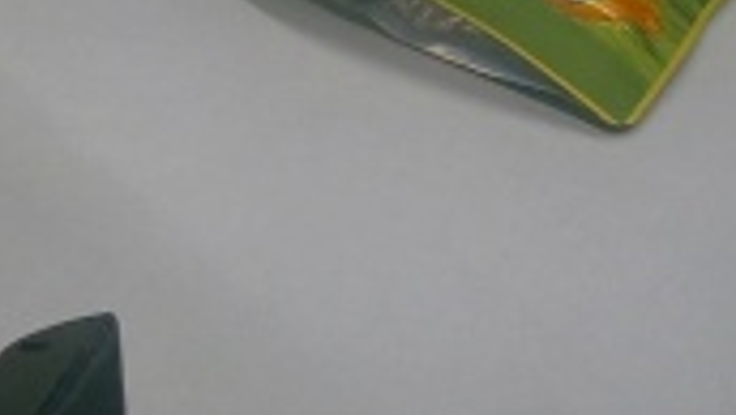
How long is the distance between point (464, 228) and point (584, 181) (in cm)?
3.6

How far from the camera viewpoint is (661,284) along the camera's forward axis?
0.689 ft

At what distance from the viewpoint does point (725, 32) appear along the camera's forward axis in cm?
28.2

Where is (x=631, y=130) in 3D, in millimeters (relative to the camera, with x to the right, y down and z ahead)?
(69, -20, 249)

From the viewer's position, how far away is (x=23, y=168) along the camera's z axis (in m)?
0.229

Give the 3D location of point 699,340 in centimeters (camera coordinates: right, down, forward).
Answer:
(7.1, 2.9, 19.9)

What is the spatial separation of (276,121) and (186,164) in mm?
27

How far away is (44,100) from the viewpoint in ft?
0.813

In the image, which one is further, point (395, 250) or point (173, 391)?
point (395, 250)

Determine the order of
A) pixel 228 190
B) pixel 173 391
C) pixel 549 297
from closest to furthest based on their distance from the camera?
1. pixel 173 391
2. pixel 549 297
3. pixel 228 190

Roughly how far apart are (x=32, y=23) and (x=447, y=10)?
0.119m

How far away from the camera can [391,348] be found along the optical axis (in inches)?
7.65

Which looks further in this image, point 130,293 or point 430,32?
point 430,32

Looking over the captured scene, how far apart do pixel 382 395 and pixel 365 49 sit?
11.7cm

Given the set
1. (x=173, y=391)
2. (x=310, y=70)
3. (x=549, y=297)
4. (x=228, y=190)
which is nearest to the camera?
(x=173, y=391)

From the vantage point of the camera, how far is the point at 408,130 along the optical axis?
0.244 metres

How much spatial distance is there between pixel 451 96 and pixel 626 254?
0.068m

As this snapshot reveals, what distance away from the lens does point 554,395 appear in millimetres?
187

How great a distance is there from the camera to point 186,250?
0.695 ft

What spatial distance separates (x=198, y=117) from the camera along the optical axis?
245 millimetres

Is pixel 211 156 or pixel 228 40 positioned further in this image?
pixel 228 40

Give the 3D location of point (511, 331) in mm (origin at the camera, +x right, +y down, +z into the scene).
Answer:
(31, 27, 199)

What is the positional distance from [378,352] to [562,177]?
2.85 inches
